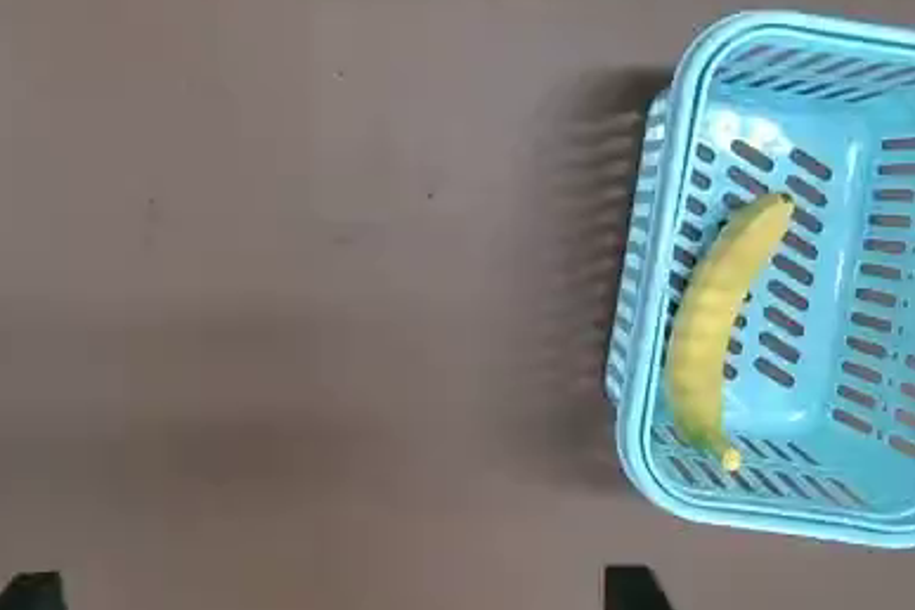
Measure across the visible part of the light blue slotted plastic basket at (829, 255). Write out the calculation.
True size ≈ 27.3 cm
Edge pixels: (785, 532), (867, 25)
Size in pixels = √((867 - 785)² + (532 - 25)²) = 514 px
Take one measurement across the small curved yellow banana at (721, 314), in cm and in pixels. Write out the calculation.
True size ≈ 15.6 cm
Edge pixels: (694, 445), (745, 207)
Size in pixels = √((745 - 694)² + (445 - 207)²) = 243 px
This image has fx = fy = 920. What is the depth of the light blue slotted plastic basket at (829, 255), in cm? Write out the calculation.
Distance = focal length · true size / size in pixels = 920 · 27.3 / 514 = 48.9 cm
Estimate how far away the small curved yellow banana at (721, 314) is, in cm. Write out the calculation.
Distance = focal length · true size / size in pixels = 920 · 15.6 / 243 = 59.1 cm
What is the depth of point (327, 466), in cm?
64.1
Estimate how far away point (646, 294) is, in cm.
49.1
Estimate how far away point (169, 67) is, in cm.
62.0
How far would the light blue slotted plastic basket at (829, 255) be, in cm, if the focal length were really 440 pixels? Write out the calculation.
Distance = focal length · true size / size in pixels = 440 · 27.3 / 514 = 23.4 cm
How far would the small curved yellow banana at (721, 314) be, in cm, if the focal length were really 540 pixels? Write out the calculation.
Distance = focal length · true size / size in pixels = 540 · 15.6 / 243 = 34.7 cm
